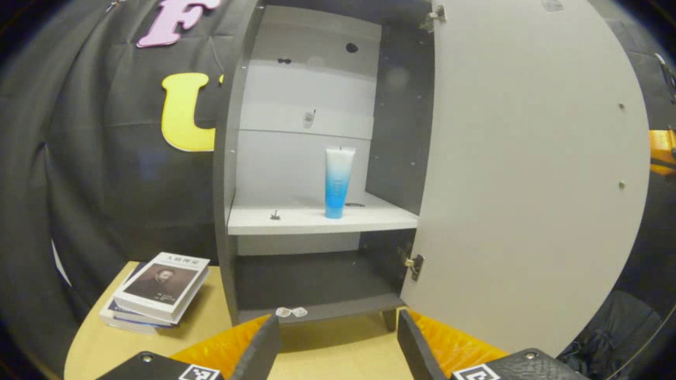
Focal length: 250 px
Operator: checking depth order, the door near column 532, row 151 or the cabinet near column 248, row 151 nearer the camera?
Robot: The door
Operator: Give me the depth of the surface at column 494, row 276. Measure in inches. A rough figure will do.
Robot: 11 inches
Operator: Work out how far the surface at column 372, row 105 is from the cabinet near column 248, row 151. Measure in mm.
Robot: 376 millimetres
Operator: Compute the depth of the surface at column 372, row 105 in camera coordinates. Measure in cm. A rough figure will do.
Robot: 68 centimetres
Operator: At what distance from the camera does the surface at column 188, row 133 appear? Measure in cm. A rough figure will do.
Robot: 67 centimetres
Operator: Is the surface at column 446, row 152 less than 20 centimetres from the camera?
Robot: Nope
